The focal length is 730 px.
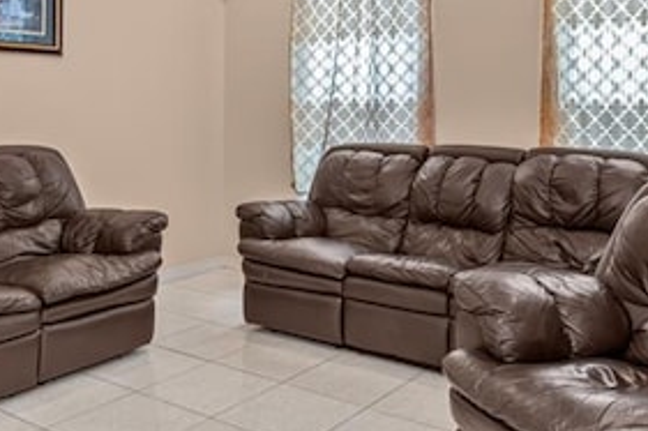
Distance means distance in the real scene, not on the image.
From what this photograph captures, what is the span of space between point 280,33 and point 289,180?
3.49 feet

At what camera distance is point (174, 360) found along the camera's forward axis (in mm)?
3706

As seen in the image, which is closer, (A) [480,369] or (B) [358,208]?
(A) [480,369]

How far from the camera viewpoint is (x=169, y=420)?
3.02 metres

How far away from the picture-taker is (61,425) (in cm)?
297

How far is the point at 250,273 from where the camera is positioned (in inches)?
163

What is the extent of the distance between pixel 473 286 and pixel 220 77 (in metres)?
3.67

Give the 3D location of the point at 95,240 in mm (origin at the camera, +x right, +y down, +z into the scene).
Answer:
(-1174, 120, 3792)

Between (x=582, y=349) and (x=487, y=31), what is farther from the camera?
(x=487, y=31)

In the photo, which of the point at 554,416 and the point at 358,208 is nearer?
the point at 554,416

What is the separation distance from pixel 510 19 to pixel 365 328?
1935 mm

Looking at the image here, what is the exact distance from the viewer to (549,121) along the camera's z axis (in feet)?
13.2

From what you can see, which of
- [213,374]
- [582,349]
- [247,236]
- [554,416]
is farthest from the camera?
[247,236]

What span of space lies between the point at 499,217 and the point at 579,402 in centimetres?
198

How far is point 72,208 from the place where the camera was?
3.98 m

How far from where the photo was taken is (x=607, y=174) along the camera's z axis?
139 inches

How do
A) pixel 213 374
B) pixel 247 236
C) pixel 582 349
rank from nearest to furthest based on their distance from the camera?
1. pixel 582 349
2. pixel 213 374
3. pixel 247 236

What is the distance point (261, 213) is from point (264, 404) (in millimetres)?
1249

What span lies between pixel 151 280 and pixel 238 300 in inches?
44.2

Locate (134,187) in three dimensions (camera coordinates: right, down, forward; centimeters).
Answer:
(-128, -20, 494)

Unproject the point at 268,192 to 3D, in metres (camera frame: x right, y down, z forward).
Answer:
(-0.41, -0.18, 5.37)

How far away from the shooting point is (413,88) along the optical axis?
14.9 ft

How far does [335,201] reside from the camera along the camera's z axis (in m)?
4.44
